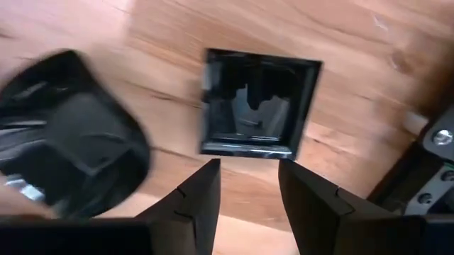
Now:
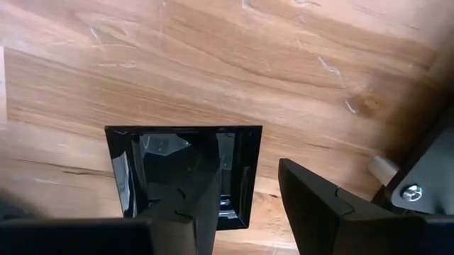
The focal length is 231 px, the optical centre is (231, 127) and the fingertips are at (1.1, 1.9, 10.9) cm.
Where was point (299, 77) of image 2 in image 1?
[353, 30]
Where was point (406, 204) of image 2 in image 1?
[437, 148]
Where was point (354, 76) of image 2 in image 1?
[399, 33]
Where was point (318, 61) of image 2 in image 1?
[370, 17]
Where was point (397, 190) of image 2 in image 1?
[428, 136]
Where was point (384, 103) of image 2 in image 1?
[423, 61]
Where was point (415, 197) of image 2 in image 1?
[445, 141]
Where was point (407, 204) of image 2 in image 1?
[438, 148]
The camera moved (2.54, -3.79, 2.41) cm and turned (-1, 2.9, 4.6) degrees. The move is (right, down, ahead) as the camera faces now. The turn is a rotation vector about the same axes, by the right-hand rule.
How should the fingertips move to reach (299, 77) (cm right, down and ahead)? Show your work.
Same point in image 1: (353, 30)
Lens distortion: small
Without the rotation = (353, 30) rotated by (1, -2.9, -4.6) degrees = (331, 19)
Disparity in y = 19 − 77 = -58 px
Pixels from centre = 19 − 127 = -108 px
Depth = (focal length × move down − pixels from centre × move ahead) / disparity = (231 × (-3.79) − (-108) × 2.41) / (-58) = (-875.49 − (-260.28)) / (-58) = -615.21 / (-58) = 10.6 cm
Right of the camera = (x − centre x) × depth / focal length = (299 − 231) × 10.6 / 231 = 3.1 cm
Down from the camera = (y − centre y) × depth / focal length = (77 − 127) × 10.6 / 231 = -2.3 cm
From the fingertips = (right, down, depth) − fingertips = (3.1, -2.3, 10.6) − (1.1, 1.9, 10.9) = (2.0, -4.2, -0.3) cm
Between the fingers? no
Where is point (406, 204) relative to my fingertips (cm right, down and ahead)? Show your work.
Same point in image 1: (437, 148)
Lens distortion: small
Without the rotation = (437, 148) rotated by (1, -2.9, -4.6) degrees = (418, 128)
Disparity in y = 128 − 204 = -76 px
Pixels from centre = 128 − 127 = 1 px
Depth = (focal length × move down − pixels from centre × move ahead) / disparity = (231 × (-3.79) − 1 × 2.41) / (-76) = (-875.49 − 2.41) / (-76) = -877.9 / (-76) = 11.6 cm
Right of the camera ≈ 9.0 cm
Down from the camera ≈ 3.9 cm
From the fingertips = (right, down, depth) − fingertips = (9.0, 3.9, 11.6) − (1.1, 1.9, 10.9) = (7.9, 2.0, 0.7) cm
Between the fingers? no
